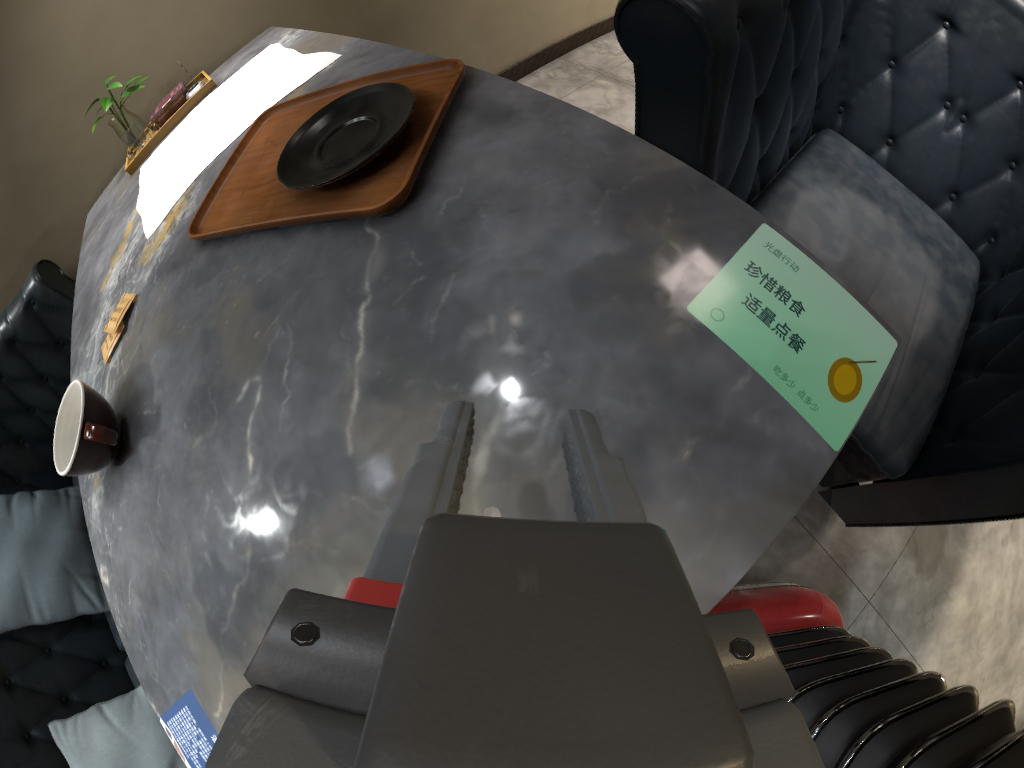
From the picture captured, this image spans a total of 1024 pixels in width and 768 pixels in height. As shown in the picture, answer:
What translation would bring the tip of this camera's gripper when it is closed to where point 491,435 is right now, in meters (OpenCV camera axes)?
(-0.015, 0.013, 0.070)

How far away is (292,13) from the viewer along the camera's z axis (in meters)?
0.719

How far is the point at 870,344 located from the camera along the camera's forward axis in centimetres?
20.1

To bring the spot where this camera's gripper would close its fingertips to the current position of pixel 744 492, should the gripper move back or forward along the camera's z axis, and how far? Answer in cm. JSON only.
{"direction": "forward", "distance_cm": 3.0}

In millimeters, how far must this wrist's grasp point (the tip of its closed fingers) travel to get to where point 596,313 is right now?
110

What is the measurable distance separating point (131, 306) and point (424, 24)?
1284mm

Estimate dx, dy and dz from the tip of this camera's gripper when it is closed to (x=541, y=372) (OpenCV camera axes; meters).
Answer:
(0.014, -0.023, 0.075)

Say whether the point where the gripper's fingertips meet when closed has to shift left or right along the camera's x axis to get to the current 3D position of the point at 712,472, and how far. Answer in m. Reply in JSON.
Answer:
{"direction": "right", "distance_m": 0.106}

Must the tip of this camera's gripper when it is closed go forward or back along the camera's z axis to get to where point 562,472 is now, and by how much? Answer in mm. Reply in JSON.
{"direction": "forward", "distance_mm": 55}

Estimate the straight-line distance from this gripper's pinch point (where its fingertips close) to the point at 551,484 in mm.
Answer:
69

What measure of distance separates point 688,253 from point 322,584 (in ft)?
1.057

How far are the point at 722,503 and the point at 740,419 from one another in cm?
4.8

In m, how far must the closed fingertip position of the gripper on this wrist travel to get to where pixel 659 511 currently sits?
0.100

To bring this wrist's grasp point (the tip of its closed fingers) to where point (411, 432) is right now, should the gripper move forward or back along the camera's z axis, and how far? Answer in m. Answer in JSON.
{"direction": "forward", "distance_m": 0.080}

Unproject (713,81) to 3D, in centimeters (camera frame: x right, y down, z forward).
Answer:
(20.5, -30.8, 31.0)

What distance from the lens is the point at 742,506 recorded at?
19.6cm

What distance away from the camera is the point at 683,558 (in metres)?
0.195

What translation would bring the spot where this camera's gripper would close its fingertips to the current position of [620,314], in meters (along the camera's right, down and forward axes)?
(0.063, -0.058, 0.076)

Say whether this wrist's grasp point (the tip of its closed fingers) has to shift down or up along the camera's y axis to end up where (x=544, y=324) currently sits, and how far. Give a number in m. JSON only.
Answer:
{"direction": "up", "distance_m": 0.053}

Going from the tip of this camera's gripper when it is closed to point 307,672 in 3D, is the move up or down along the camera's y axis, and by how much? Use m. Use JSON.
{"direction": "down", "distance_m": 0.023}
